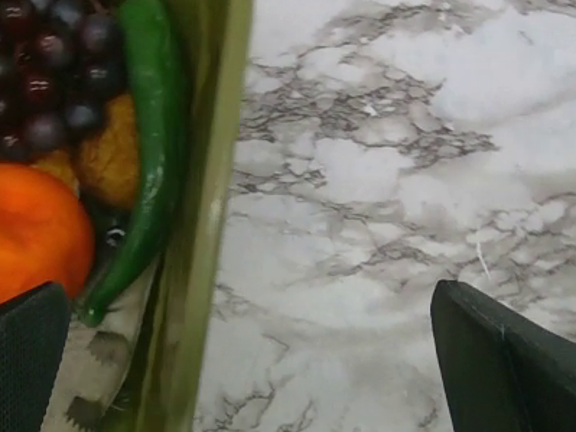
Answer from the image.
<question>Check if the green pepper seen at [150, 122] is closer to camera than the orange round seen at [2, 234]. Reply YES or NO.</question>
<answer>NO.</answer>
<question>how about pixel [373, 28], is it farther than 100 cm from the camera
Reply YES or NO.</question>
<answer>NO.</answer>
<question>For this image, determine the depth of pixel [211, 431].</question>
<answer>36.0 cm.</answer>
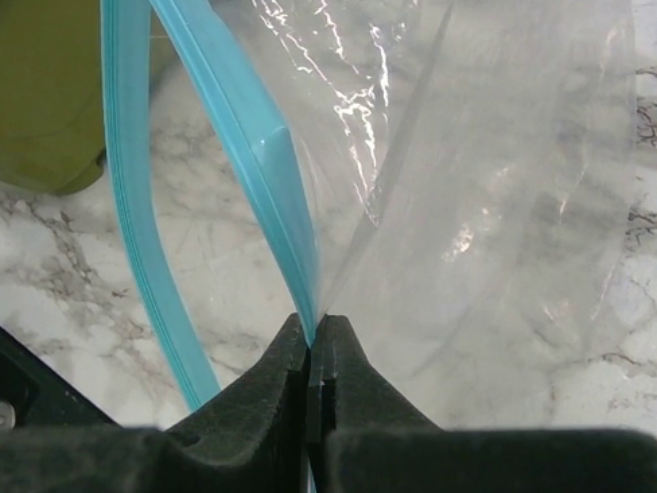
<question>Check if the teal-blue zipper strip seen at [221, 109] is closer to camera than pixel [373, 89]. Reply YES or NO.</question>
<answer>YES.</answer>
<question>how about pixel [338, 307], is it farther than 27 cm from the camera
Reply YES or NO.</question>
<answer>YES.</answer>
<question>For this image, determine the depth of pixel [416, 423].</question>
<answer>7.9 cm.</answer>
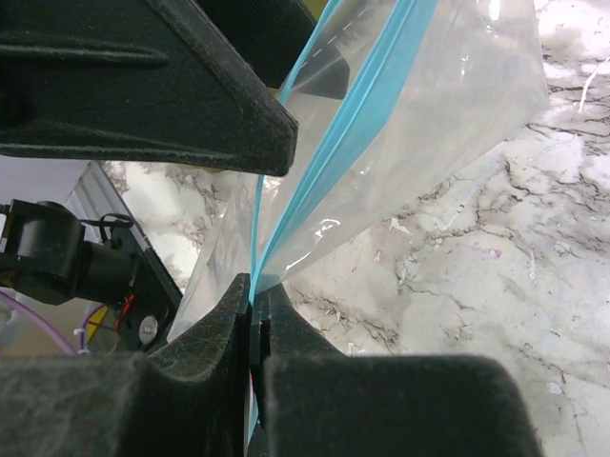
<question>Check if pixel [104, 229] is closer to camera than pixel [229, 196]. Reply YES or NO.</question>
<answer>NO.</answer>
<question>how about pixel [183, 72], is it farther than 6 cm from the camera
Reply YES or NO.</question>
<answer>YES.</answer>
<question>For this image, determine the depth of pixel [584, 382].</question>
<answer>20.8 cm.</answer>
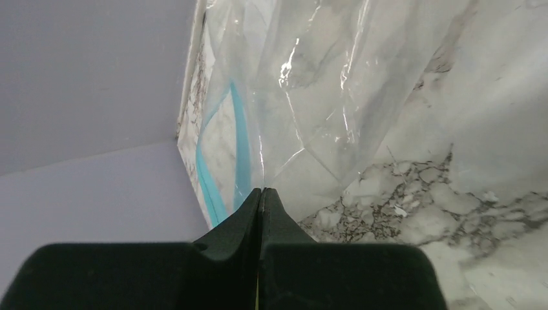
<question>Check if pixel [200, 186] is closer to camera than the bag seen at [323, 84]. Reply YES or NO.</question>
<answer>NO.</answer>
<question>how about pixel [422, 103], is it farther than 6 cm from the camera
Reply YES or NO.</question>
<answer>YES.</answer>
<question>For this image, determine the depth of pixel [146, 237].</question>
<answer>57.5 cm.</answer>
